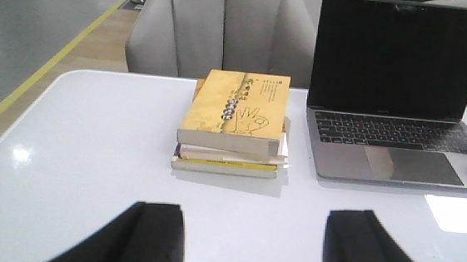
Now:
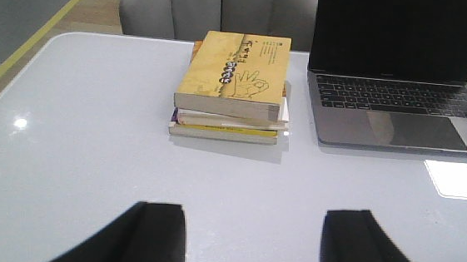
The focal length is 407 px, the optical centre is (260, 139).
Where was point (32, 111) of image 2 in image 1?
[38, 145]
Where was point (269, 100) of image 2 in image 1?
[269, 136]
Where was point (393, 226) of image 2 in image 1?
hidden
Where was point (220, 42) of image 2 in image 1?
[222, 80]
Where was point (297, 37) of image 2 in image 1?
[296, 75]
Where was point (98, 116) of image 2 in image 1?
[103, 150]
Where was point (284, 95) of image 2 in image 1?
[283, 130]
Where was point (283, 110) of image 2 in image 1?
[282, 145]
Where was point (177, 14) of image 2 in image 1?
[181, 52]
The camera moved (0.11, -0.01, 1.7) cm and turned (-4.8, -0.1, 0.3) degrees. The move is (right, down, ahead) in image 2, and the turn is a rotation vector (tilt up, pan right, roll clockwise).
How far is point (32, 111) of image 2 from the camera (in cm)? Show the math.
Match in image 1: (38, 145)
Lens distortion: small
Corrected for the turn = (38, 145) rotated by (4.8, 0.1, -0.3) degrees = (38, 112)
Disparity in x = 38 - 32 = 6 px, too small to triangulate
Estimated depth: about 58.7 cm
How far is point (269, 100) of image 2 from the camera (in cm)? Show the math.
Match in image 1: (269, 136)
Lens distortion: small
Corrected for the turn = (269, 136) rotated by (4.8, 0.1, -0.3) degrees = (270, 102)
Disparity in y = 102 - 100 = 2 px, too small to triangulate
Estimated depth: about 54.6 cm
